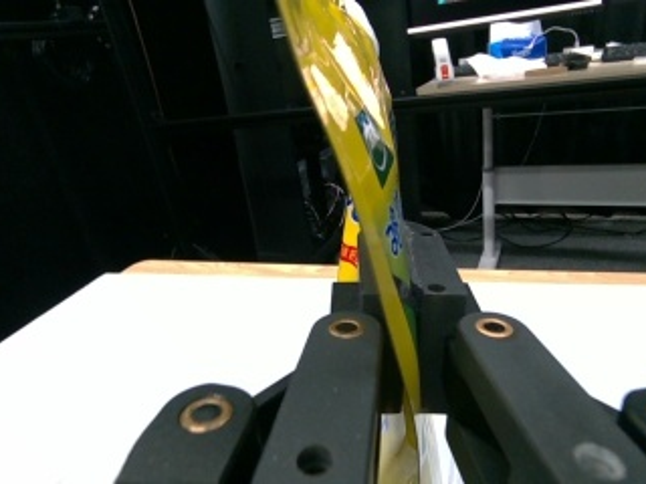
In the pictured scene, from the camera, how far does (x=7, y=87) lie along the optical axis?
111.7 centimetres

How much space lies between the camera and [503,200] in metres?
1.597

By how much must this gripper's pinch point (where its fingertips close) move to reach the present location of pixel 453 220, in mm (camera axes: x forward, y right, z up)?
(1894, 591, 105)

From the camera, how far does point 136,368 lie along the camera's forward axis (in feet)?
1.373

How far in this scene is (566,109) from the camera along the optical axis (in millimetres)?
1554

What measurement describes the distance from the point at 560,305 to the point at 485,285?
0.075m

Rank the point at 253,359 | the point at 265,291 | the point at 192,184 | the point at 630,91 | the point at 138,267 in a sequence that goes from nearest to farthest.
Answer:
the point at 253,359 → the point at 265,291 → the point at 138,267 → the point at 630,91 → the point at 192,184

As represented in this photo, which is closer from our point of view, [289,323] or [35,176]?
[289,323]

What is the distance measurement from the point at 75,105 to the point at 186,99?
1.005 feet

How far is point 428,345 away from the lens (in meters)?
0.081

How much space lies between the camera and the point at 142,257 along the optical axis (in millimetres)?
1504

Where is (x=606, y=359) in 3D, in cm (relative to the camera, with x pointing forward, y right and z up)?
(32.2, 22.0, -9.2)

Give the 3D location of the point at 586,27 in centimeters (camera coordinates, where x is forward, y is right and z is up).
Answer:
(147.2, 93.2, 76.1)

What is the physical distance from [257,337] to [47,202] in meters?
1.056

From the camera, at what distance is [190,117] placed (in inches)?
56.80

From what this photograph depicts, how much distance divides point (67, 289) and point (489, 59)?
1.359 m

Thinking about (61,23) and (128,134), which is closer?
(61,23)

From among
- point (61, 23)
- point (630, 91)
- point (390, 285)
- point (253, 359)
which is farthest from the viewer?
point (61, 23)

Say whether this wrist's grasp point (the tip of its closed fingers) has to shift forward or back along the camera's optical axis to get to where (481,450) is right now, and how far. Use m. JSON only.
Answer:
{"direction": "back", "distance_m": 0.043}

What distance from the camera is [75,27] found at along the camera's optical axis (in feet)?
3.970

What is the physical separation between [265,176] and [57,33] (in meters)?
0.694

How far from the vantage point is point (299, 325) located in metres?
0.433

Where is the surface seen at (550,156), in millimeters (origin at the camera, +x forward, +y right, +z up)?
(1636, 883, 333)

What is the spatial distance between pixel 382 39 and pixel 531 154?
74.5 centimetres

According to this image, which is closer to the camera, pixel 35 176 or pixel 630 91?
pixel 630 91

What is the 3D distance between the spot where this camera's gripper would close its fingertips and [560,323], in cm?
32.5

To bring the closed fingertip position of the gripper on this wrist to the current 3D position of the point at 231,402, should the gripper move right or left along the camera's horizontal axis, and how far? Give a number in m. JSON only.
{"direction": "left", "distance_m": 0.030}
